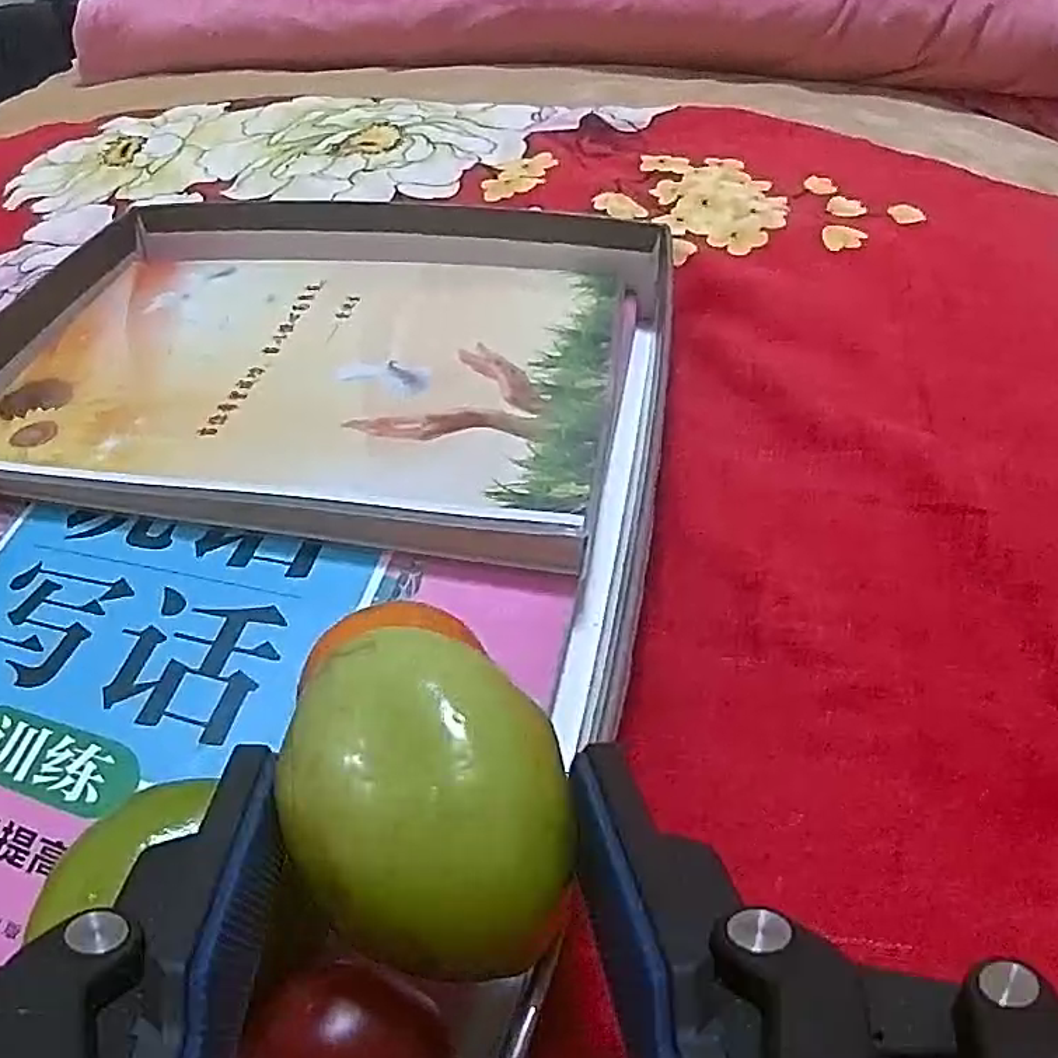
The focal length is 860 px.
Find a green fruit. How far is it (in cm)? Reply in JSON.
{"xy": [422, 781], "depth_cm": 9.7}
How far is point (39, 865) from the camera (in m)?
0.155
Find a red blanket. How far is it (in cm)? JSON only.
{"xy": [1013, 655], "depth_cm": 16.7}
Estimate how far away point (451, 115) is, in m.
0.426
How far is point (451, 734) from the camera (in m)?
0.100
